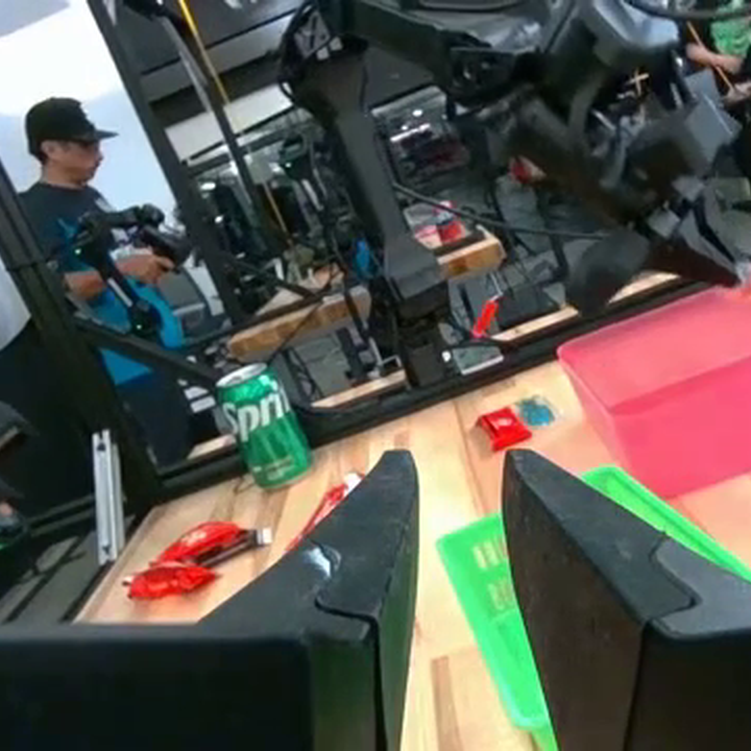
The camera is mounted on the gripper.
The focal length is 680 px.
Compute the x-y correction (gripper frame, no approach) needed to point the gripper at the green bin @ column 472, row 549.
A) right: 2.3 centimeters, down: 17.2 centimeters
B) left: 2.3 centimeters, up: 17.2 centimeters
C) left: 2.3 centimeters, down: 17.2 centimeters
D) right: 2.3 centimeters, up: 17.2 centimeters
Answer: A
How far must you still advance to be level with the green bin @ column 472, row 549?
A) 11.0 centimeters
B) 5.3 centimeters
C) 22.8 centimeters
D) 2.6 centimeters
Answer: C
